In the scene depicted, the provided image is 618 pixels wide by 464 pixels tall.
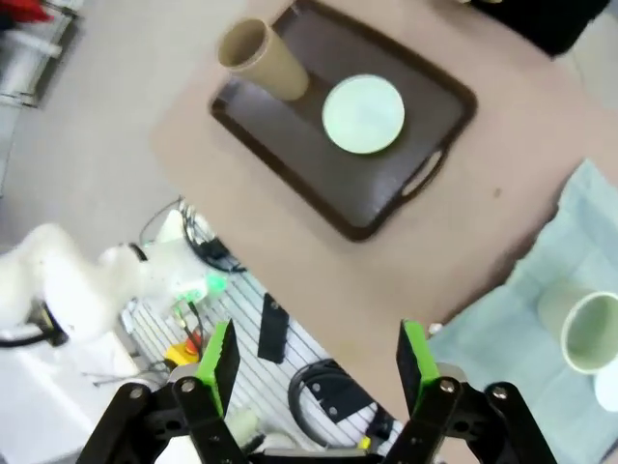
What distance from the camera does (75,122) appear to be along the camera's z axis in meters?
2.283

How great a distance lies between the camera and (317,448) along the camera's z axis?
71.1cm

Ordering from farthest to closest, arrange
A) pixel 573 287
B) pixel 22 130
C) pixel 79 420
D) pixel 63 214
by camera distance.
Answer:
pixel 22 130
pixel 63 214
pixel 79 420
pixel 573 287

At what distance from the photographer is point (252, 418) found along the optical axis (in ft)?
2.461

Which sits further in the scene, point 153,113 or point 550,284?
point 153,113

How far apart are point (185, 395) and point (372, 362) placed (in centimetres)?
46.8

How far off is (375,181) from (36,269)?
547 millimetres

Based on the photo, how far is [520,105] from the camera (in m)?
0.432

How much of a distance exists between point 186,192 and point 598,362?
0.709 m

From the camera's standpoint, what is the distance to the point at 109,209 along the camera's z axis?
2.072 metres

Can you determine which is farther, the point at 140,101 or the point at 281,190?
the point at 140,101

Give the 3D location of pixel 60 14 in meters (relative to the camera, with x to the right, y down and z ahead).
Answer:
(-2.509, -2.230, 2.274)

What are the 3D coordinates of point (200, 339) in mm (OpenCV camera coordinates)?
(-268, 237, 778)

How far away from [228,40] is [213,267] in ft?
1.575

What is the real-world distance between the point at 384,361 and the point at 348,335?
0.231ft

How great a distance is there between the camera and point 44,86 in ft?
8.479

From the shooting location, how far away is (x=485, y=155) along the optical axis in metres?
0.456

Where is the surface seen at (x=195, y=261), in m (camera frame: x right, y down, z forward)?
(-0.269, 0.050, 0.766)

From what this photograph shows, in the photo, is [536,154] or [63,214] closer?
[536,154]

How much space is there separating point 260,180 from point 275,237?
0.102 meters

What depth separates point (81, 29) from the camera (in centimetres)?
236.5

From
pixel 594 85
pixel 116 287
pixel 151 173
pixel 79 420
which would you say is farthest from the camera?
pixel 151 173

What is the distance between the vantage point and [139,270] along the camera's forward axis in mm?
620
